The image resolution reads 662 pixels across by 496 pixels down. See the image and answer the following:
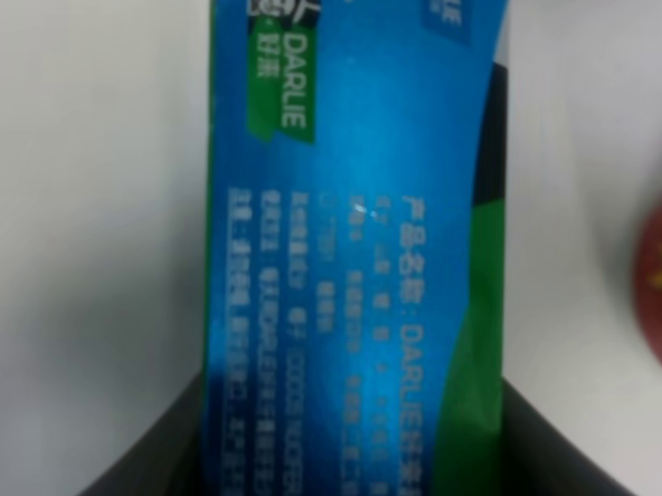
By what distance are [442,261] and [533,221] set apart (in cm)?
8.6

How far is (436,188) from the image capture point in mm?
101

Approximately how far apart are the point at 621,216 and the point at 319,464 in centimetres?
12.4

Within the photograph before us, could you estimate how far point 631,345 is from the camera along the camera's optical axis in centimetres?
18.2

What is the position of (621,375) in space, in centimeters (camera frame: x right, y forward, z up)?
(7.7, 18.1, -3.4)

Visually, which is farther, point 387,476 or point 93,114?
point 93,114

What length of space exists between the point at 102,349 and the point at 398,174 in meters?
0.096

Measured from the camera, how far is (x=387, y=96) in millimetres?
99

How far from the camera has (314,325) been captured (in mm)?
97

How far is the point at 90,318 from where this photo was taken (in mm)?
162

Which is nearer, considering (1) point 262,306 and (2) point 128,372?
(1) point 262,306

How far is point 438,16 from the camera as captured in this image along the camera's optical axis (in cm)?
10.1

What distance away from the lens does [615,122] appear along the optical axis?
18.6 cm

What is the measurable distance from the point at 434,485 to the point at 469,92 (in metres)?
0.059

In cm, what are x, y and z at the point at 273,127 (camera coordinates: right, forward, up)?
(-0.8, 9.6, 1.7)

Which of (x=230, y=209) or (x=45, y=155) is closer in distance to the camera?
(x=230, y=209)

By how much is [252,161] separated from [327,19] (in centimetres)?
2.3

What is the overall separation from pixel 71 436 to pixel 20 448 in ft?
0.036

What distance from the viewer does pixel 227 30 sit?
0.096 metres

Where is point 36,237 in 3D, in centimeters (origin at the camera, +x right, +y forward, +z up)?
(-7.0, 16.1, 0.3)

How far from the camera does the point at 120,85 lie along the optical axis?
17.1 centimetres
